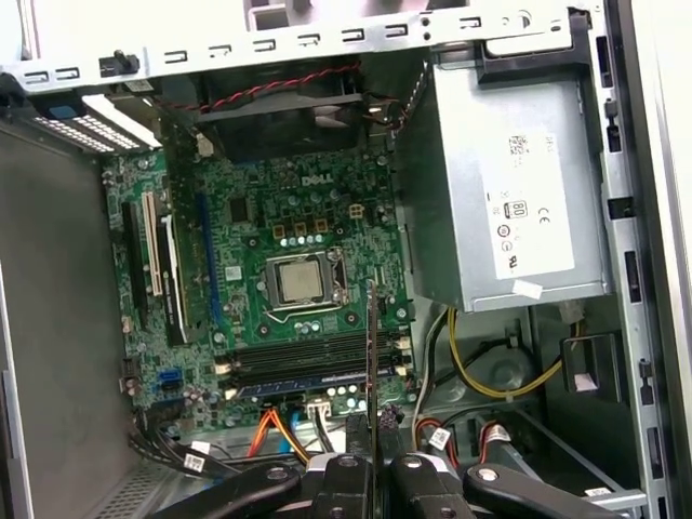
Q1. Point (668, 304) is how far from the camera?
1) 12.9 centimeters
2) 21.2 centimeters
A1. 2

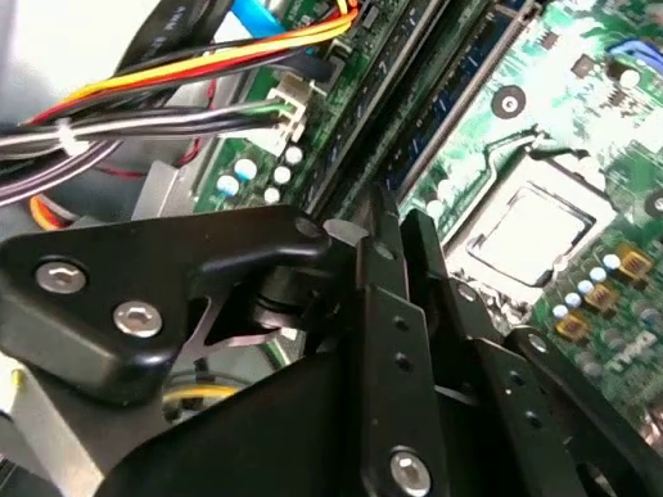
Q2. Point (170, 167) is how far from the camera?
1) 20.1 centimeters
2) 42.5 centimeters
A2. 1

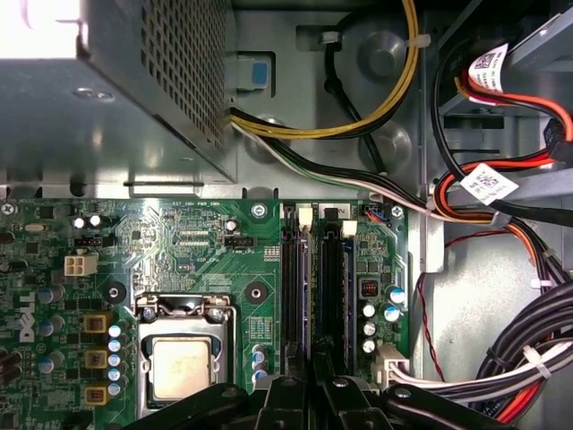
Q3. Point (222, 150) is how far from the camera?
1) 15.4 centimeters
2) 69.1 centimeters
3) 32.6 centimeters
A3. 1

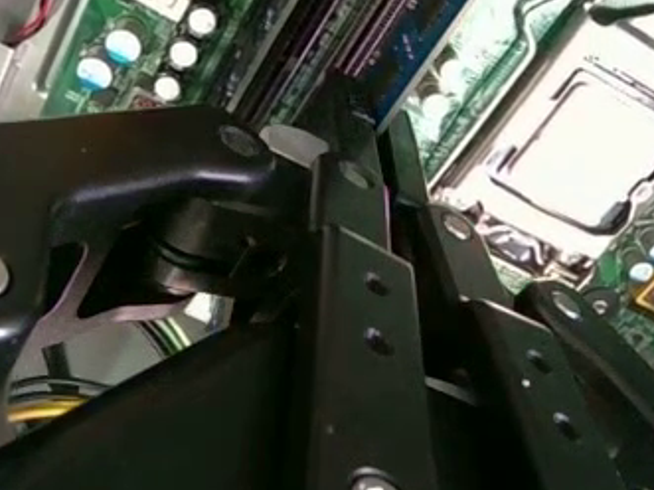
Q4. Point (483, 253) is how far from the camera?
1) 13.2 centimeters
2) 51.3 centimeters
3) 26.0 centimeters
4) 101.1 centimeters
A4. 1

